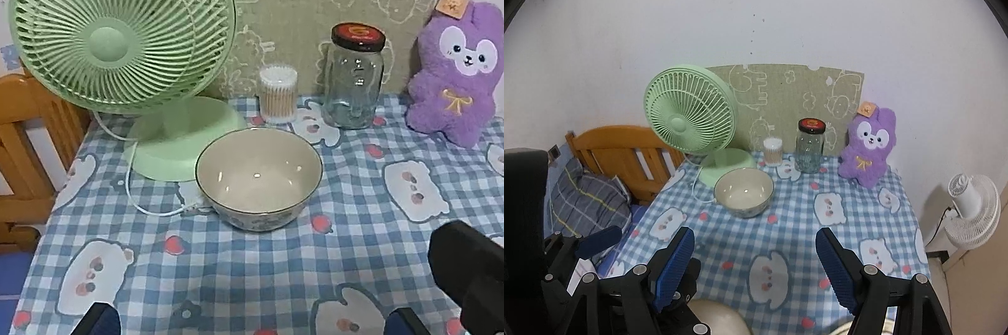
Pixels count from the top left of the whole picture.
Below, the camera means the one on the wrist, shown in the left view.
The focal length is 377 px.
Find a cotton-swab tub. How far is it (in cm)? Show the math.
Pixel: (278, 93)
Opposite edges: (258, 93), (296, 94)
Apparent span = √((296 − 258)² + (94 − 93)²) = 38 px
True span ≈ 5.3 cm
Distance from the camera = focal length × true span / apparent span = 377 × 5.3 / 38 = 52.6 cm
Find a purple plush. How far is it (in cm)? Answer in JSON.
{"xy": [460, 72], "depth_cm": 43.8}
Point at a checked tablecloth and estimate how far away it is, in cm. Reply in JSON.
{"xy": [234, 286], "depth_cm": 36.4}
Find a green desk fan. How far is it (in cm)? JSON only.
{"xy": [123, 35], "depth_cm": 27.7}
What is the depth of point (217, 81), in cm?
56.8
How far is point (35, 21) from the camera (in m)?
0.259
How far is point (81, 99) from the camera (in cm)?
35.5
